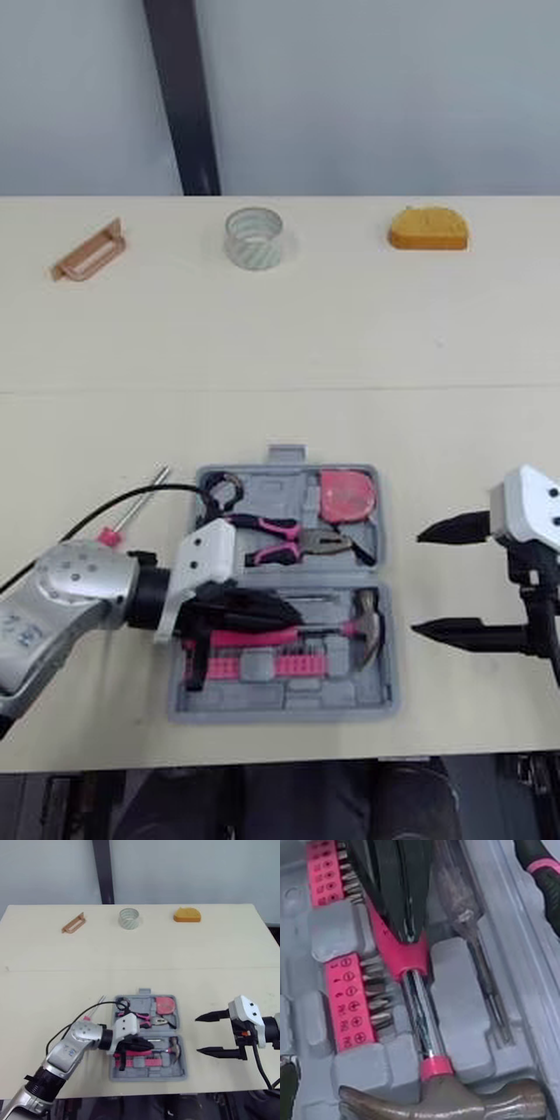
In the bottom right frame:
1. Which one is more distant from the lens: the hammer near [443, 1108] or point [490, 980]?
Point [490, 980].
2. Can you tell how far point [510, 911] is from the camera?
239 mm.
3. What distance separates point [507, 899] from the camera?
243 mm.
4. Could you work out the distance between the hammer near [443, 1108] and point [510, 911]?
92 mm.
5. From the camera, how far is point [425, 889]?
208 mm.
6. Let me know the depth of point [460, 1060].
212 mm.
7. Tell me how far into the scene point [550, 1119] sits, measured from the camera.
199 mm.
